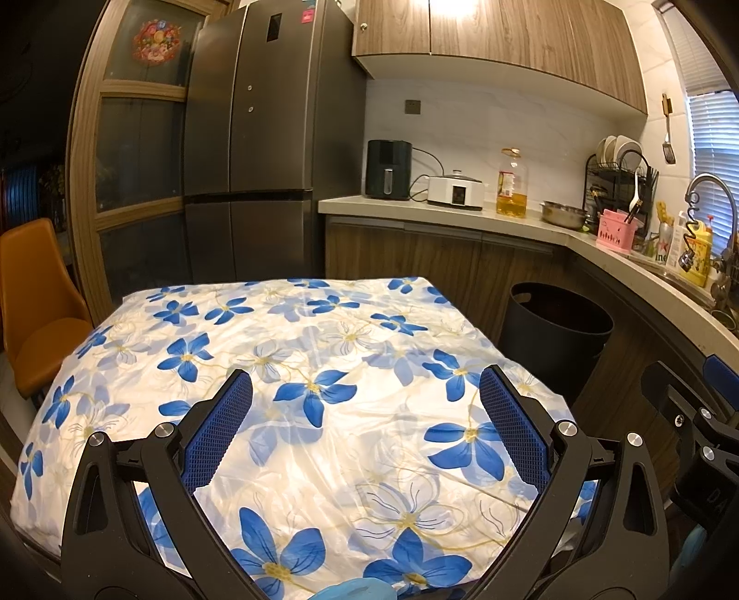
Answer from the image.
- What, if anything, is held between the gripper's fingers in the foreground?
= Nothing, the gripper's fingers are open and empty.
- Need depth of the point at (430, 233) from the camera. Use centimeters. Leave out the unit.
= 100.9
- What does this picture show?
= It shows a kitchen with a table under a blue-and-white floral cover, a dark refrigerator, wooden cabinets and a counter with appliances, seen past black and blue gripper fingers.
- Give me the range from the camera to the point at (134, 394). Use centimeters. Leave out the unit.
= 24.5
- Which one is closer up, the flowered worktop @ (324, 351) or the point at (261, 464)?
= point at (261, 464)
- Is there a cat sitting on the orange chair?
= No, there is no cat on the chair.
